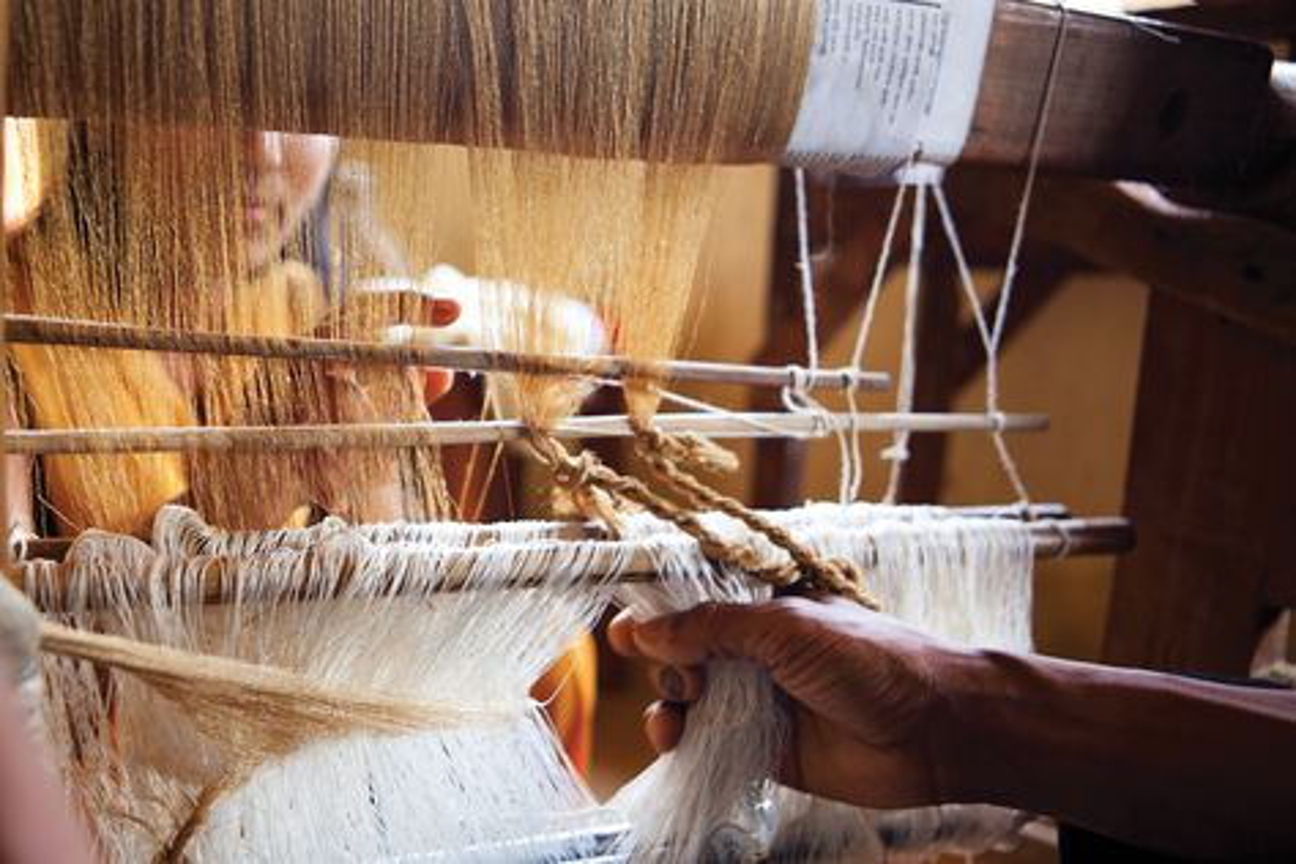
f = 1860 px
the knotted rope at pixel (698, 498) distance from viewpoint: 35.2 inches
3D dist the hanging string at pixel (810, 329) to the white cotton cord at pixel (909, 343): 3.1 inches
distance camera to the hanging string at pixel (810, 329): 39.6 inches
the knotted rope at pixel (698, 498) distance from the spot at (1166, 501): 15.2 inches
